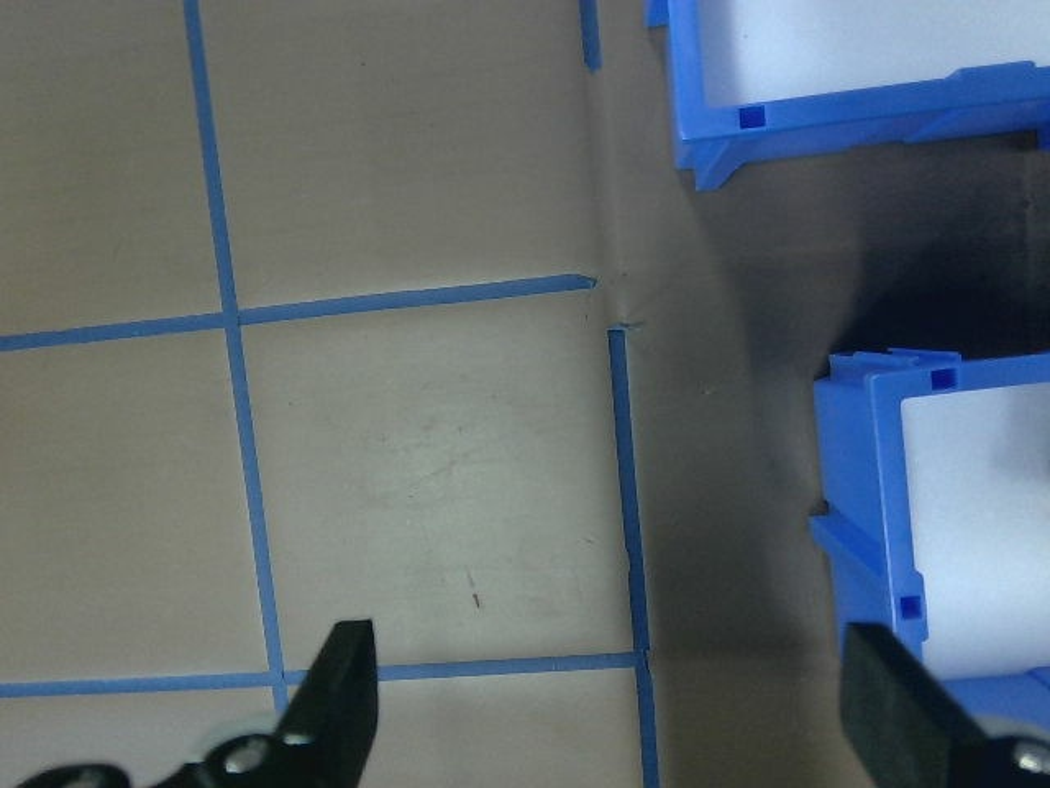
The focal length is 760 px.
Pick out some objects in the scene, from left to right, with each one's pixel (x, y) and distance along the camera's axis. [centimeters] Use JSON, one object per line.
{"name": "blue plastic bin", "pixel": [712, 142], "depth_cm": 31.9}
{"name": "blue plastic bin", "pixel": [865, 532], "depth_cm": 38.4}

